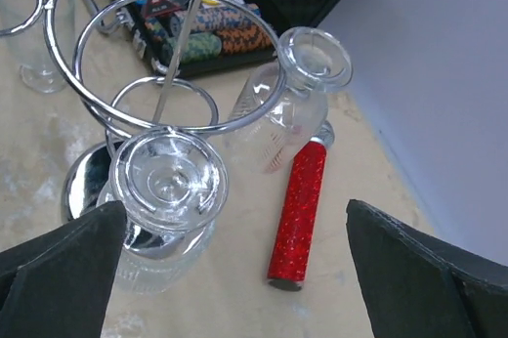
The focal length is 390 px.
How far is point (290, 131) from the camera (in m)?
0.271
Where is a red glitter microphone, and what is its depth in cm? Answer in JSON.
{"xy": [290, 257], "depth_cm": 41.0}
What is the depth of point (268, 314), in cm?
40.5
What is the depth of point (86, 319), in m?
0.112
